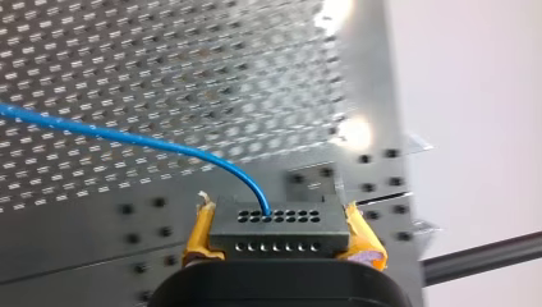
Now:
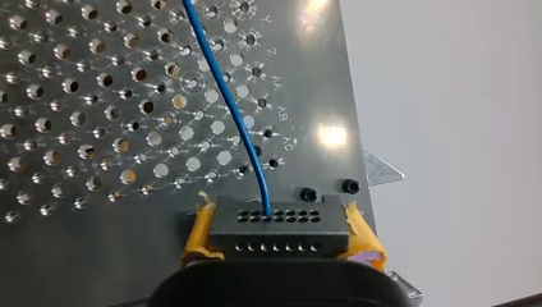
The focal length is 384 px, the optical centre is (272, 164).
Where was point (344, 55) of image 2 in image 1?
[389, 69]
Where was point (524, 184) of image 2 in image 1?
[513, 155]
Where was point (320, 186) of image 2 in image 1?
[372, 153]
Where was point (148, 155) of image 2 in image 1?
[267, 133]
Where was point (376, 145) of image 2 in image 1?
[408, 127]
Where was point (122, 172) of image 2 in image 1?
[251, 144]
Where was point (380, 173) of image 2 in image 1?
[411, 146]
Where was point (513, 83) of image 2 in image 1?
[504, 84]
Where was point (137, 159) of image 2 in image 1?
[260, 136]
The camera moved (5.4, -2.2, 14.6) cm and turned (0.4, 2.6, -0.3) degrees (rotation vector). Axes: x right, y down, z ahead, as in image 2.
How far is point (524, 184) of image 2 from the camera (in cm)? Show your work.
In image 1: (513, 155)
Lens distortion: small
Corrected for the turn = (513, 155) rotated by (-0.4, -2.6, 0.3) degrees = (489, 159)
Disparity in x = 489 - 524 = -35 px
Pixels from centre = 489 - 272 = 217 px
Depth = (focal length × move right - pixels from centre × move ahead) / disparity = (384 × 5.4 - 217 × 14.6) / (-35) = (2073.6 - 3168.2) / (-35) = -1094.6 / (-35) = 31.3 cm
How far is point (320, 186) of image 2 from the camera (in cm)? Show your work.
In image 1: (372, 153)
Lens distortion: small
Corrected for the turn = (372, 153) rotated by (-0.4, -2.6, 0.3) degrees = (354, 156)
Disparity in x = 354 - 320 = 34 px
Pixels from centre = 354 - 272 = 82 px
Depth = (focal length × move right - pixels from centre × move ahead) / disparity = (384 × 5.4 - 82 × 14.6) / 34 = (2073.6 - 1197.2) / 34 = 876.4 / 34 = 25.8 cm
